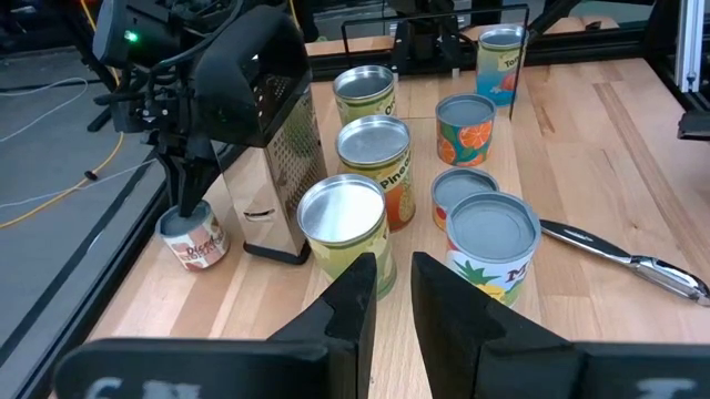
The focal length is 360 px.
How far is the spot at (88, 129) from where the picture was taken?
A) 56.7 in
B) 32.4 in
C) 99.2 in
C)
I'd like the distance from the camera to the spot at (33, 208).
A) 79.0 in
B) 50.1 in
A)
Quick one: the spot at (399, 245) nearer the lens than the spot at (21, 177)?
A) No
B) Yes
B)
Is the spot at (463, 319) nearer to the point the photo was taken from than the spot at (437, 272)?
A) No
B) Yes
B)
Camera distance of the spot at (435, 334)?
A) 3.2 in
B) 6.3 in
A)
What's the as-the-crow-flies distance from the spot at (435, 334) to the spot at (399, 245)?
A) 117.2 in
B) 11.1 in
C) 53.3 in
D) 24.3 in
B)
